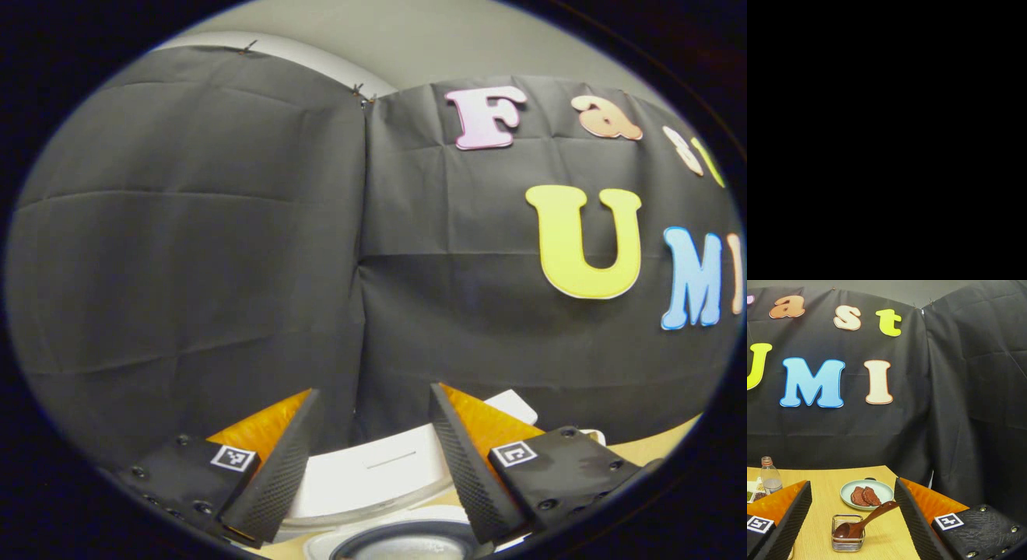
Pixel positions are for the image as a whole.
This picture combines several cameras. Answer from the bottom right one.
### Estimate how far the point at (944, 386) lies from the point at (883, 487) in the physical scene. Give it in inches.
28.0

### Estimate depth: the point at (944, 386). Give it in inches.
37.0

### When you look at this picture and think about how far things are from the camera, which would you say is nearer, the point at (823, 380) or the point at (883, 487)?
point at (883, 487)

